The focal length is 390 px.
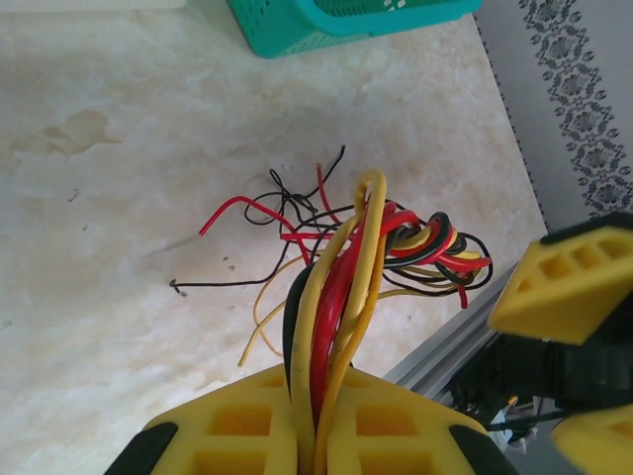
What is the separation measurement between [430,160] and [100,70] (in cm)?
35.6

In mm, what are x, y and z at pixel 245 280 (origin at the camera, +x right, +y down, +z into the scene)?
(-51, 31, 307)

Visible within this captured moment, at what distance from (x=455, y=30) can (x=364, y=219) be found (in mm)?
597

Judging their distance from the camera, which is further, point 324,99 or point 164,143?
point 324,99

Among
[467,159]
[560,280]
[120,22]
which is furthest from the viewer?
[467,159]

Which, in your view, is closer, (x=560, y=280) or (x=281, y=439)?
(x=281, y=439)

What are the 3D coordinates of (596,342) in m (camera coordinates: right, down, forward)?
(0.133, 0.047, 0.178)

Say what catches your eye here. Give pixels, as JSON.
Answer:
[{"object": "cables", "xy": [341, 287]}]

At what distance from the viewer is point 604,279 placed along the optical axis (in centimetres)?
14.2

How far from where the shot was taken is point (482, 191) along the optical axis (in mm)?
526

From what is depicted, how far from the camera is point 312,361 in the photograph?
6.7 cm

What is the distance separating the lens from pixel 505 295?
0.490 ft

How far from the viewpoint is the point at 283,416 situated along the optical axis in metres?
0.07

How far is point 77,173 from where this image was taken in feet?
0.82

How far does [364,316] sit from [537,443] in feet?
1.88

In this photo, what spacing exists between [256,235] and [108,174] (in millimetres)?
116

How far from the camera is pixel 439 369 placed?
421 millimetres

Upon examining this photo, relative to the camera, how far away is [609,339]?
17.8 centimetres
